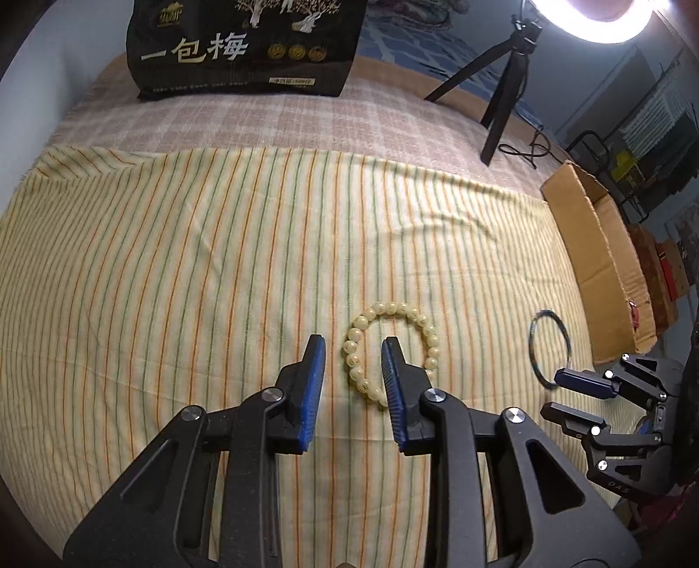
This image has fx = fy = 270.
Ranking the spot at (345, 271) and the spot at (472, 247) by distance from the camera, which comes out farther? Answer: spot at (472, 247)
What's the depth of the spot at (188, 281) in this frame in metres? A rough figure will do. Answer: 0.13
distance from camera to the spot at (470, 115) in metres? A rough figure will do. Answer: 0.33
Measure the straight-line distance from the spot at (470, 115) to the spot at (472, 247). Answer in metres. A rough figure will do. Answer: 0.27
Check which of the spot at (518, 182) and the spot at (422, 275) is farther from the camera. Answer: spot at (518, 182)
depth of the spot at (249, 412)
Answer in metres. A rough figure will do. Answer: 0.07
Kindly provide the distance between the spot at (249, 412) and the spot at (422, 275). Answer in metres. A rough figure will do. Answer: 0.14
